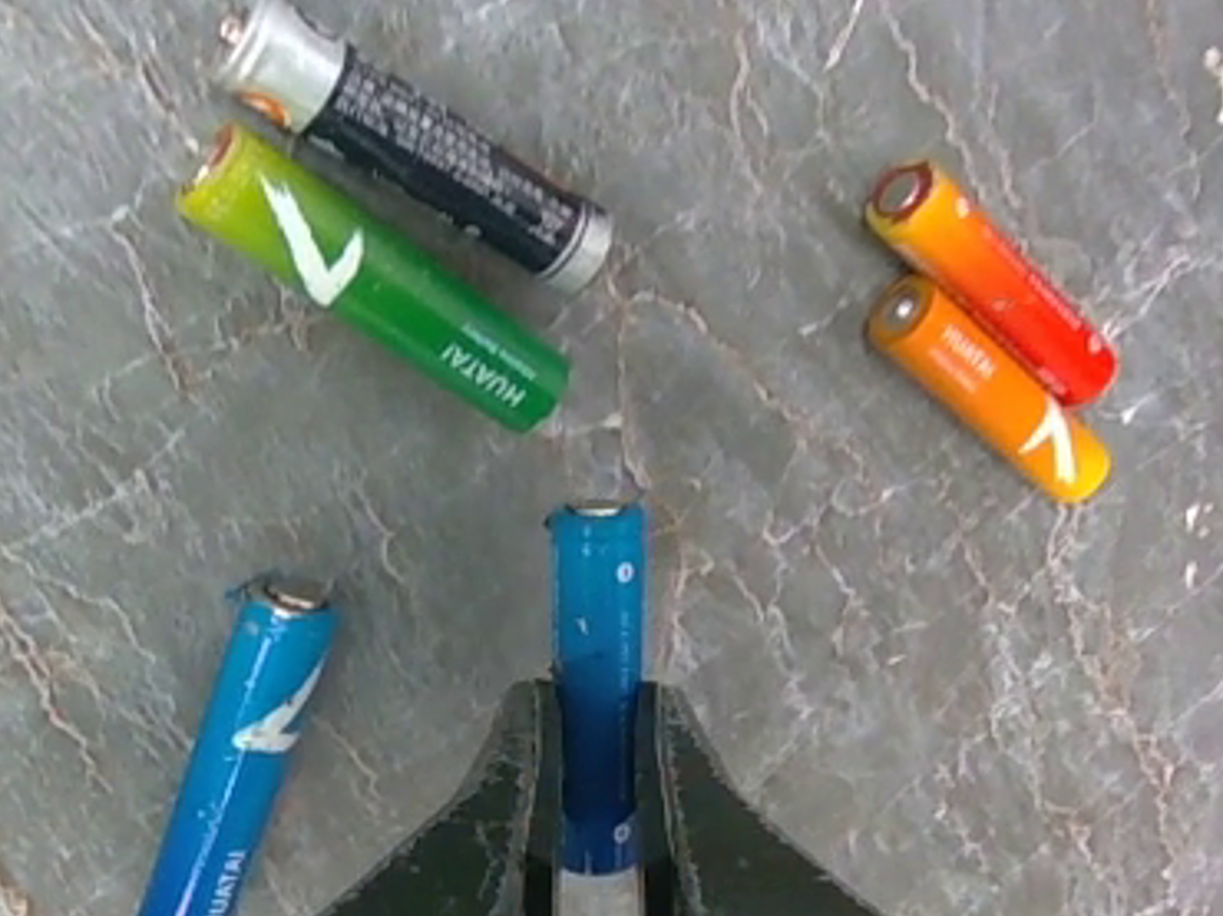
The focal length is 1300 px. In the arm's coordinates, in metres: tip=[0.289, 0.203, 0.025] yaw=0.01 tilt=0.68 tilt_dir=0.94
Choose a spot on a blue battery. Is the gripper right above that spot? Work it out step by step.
Blue battery: at (272, 666)
Where the gripper would land: (596, 709)
Gap right in the image ≈ -0.035 m
Gap up in the image ≈ 0.011 m
Image right, in the arm's axes = (cos(yaw), sin(yaw)) = (cos(0.01), sin(0.01)) = (1.000, 0.010)
Image up, in the arm's axes = (-sin(yaw), cos(yaw)) = (-0.010, 1.000)
Move = gap right × image right + gap up × image up = -0.035 × (1.000, 0.010) + 0.011 × (-0.010, 1.000) = (-0.035, 0.011) m
Goal = tip + move = (0.289, 0.203) + (-0.035, 0.011) = (0.254, 0.214) m
Distance to move = √((-0.035)² + 0.011²) = 0.037 m
Lined up (within 0.02 m)? 0.037 ≥ 0.02, so no
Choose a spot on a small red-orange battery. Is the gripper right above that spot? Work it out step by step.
Small red-orange battery: at (920, 209)
Where the gripper would land: (596, 709)
Gap right in the image ≈ 0.044 m
Gap up in the image ≈ 0.055 m
Image right, in the arm's axes = (cos(yaw), sin(yaw)) = (cos(0.01), sin(0.01)) = (1.000, 0.010)
Image up, in the arm's axes = (-sin(yaw), cos(yaw)) = (-0.010, 1.000)
Move = gap right × image right + gap up × image up = 0.044 × (1.000, 0.010) + 0.055 × (-0.010, 1.000) = (0.043, 0.055) m
Goal = tip + move = (0.289, 0.203) + (0.043, 0.055) = (0.332, 0.258) m
Distance to move = √(0.043² + 0.055²) = 0.070 m
Lined up (within 0.02 m)? 0.070 ≥ 0.02, so no
